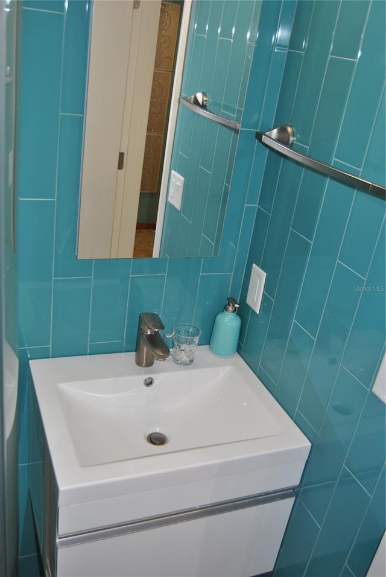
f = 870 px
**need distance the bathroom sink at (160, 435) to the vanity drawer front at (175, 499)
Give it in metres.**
0.20 metres

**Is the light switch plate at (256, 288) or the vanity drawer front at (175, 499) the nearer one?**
the vanity drawer front

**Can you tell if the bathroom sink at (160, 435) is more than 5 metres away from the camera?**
no

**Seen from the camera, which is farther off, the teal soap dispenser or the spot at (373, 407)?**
the teal soap dispenser

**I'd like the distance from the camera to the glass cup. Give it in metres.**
2.19 metres

